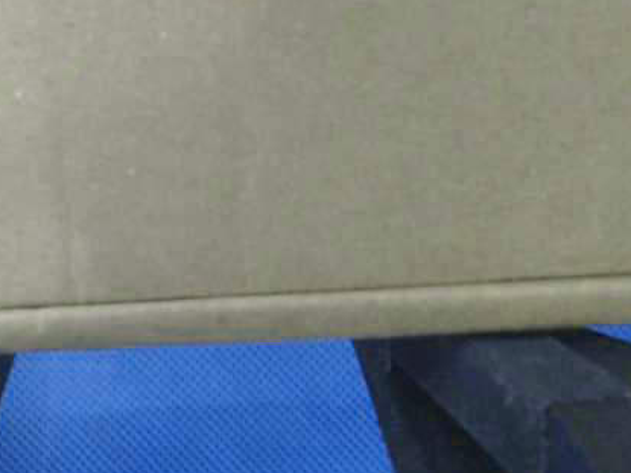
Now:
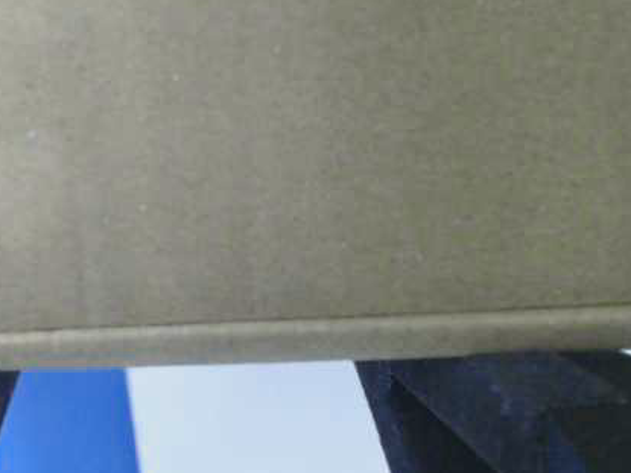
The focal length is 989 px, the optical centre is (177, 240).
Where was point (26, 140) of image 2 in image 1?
moved
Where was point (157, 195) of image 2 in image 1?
moved
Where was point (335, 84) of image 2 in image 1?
moved
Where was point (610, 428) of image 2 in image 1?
on the gripper
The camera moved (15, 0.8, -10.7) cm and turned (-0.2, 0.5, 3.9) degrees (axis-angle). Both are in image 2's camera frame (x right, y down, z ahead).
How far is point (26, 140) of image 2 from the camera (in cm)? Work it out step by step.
Same point in image 1: it moved, so can't triangulate
Estimated depth ~ 9.6 cm
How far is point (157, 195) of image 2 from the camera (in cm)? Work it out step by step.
Same point in image 1: it moved, so can't triangulate
Estimated depth ~ 9.9 cm
